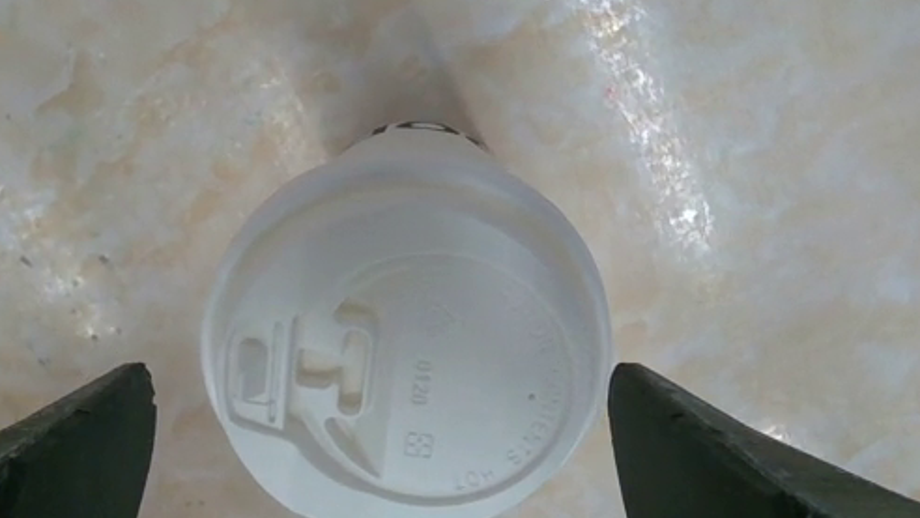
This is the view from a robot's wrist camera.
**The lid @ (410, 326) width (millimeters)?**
approx. 83 mm

